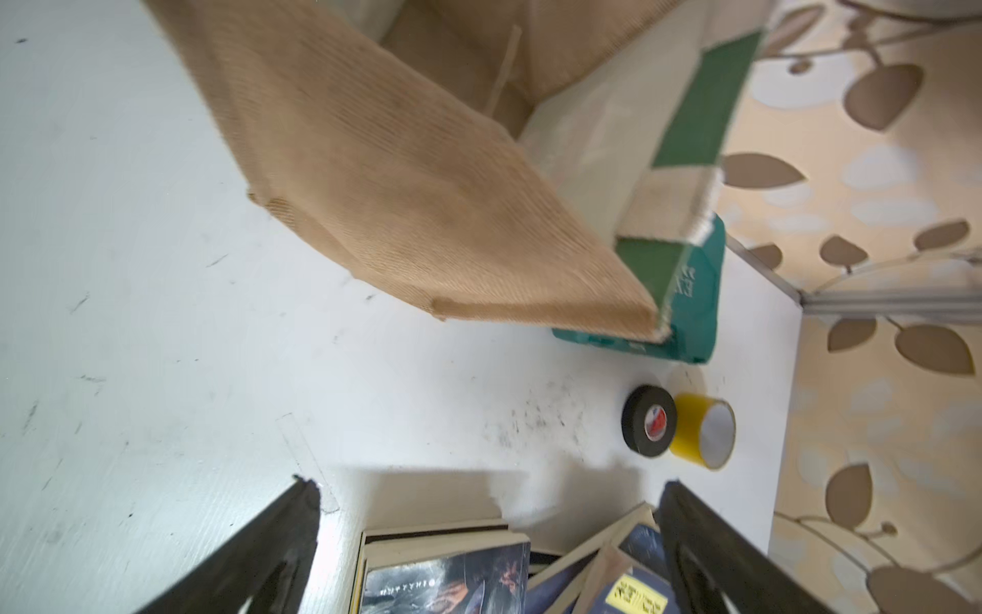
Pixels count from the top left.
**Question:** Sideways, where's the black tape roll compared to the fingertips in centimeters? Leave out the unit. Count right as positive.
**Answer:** 20.9

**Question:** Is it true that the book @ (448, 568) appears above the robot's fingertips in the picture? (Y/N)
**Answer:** N

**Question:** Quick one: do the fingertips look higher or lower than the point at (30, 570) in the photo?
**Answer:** higher

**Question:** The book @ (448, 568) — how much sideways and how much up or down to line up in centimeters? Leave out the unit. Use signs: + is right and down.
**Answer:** -3.3, 21.3

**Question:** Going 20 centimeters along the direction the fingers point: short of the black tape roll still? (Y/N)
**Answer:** Y

